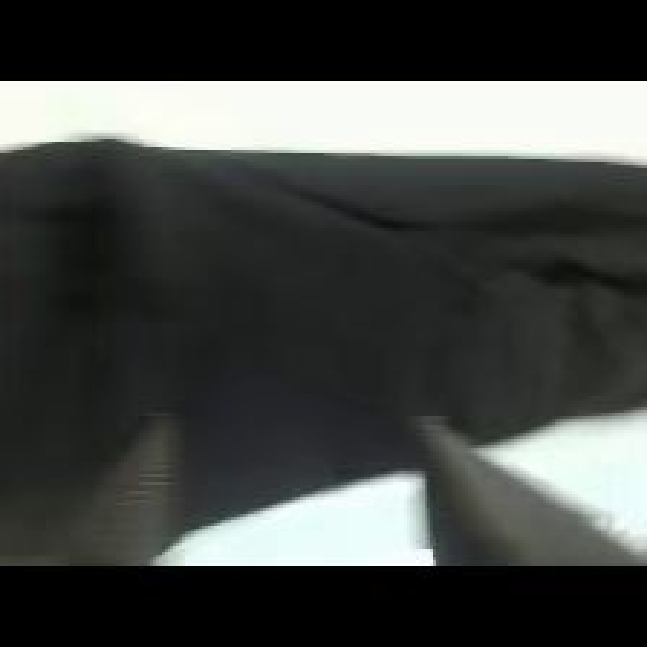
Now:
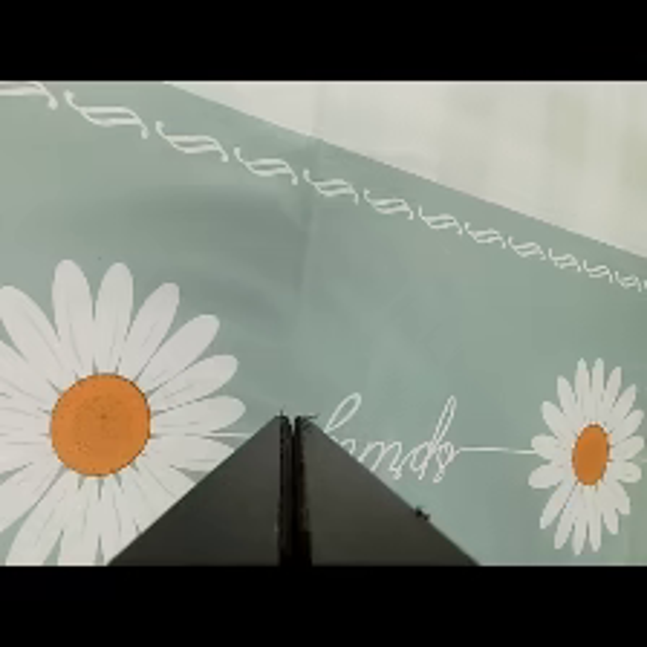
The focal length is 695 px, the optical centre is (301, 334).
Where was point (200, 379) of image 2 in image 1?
out of view
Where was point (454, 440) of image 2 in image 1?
out of view
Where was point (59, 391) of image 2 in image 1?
out of view
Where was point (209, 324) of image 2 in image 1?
out of view
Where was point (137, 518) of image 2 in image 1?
out of view
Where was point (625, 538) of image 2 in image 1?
out of view
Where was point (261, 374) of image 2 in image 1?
out of view
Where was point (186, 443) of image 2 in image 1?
out of view
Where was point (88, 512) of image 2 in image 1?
out of view
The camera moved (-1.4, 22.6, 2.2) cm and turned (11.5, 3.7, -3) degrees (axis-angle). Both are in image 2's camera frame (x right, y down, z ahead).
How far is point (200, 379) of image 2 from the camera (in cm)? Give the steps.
In image 1: out of view, so can't triangulate
Depth by eye: about 27.7 cm
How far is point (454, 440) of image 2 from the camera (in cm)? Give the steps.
In image 1: out of view, so can't triangulate
Depth by eye: about 36.1 cm
